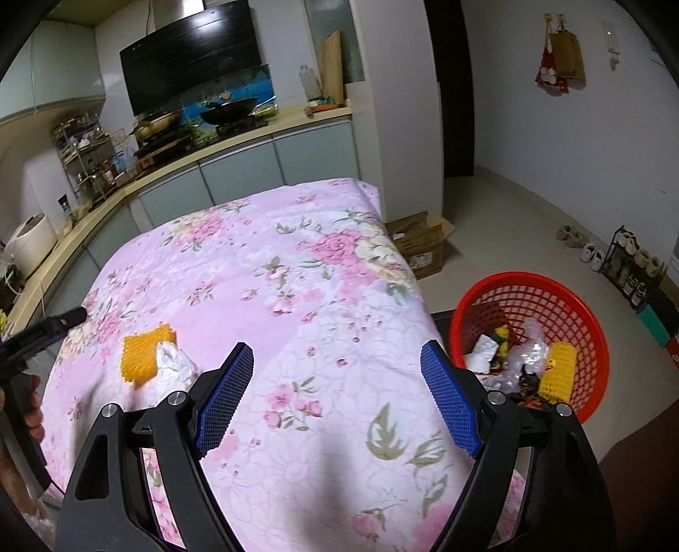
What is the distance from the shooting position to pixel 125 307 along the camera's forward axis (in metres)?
0.342

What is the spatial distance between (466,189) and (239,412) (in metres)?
2.231

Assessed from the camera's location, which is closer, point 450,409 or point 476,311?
point 450,409

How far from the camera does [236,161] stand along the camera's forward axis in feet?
3.471

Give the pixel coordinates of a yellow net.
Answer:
(558, 374)

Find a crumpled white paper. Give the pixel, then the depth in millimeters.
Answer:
[176,365], 207 millimeters

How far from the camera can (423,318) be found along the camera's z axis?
247mm

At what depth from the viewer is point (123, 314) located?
1.075 ft

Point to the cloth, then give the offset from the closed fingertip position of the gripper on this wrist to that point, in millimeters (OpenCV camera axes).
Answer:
(297,276), offset (-49, -39, 189)

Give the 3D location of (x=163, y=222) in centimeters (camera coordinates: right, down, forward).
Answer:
(-88.4, -28.6, 109.8)

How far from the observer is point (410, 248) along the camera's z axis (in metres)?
1.110

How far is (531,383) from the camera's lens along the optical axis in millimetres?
228

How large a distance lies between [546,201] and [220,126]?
89.85 inches

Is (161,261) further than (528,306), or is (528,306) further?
(161,261)

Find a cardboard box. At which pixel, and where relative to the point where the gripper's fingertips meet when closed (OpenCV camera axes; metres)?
[425, 242], offset (0.390, -0.198, 0.983)

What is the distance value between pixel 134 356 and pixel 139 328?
83mm

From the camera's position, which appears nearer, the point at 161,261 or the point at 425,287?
the point at 161,261

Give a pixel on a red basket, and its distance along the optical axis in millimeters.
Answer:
(552, 306), 259 millimeters

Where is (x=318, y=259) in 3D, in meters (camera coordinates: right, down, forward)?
(-0.024, -0.025, 0.333)

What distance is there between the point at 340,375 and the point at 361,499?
0.351 ft

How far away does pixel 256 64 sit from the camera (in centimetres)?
109.6

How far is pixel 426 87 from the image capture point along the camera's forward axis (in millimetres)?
812
